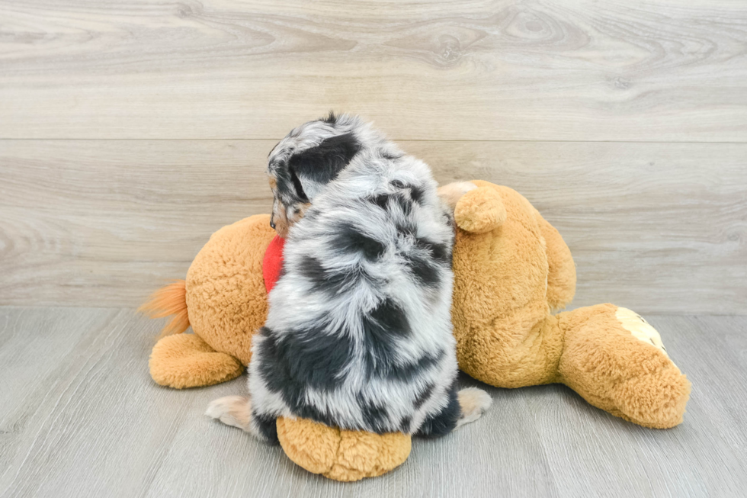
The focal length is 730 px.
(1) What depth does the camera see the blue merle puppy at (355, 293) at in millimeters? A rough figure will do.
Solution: 545
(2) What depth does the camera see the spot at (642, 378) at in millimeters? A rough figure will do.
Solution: 602
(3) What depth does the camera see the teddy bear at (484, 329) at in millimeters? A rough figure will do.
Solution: 648
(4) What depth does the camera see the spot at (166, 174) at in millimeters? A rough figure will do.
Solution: 789
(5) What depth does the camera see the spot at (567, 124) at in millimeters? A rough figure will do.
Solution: 754
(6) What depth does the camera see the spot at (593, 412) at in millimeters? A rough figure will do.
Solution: 652
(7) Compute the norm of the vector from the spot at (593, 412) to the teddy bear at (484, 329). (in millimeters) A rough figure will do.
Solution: 124
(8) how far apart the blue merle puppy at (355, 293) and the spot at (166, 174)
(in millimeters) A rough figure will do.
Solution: 343
